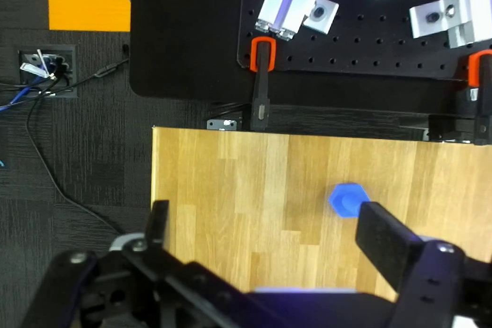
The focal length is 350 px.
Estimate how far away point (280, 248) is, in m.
0.494
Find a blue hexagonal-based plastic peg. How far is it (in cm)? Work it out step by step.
Pixel: (348, 196)
Endpoints: (337, 214), (359, 184)
Span in pixels = sqrt((359 - 337)^2 + (214 - 184)^2) = 37 px
True span ≈ 4.8 cm
Depth = focal length * true span / span in pixels = 350 * 4.8 / 37 = 45.4 cm
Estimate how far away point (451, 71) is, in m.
0.415
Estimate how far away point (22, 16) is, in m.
1.243
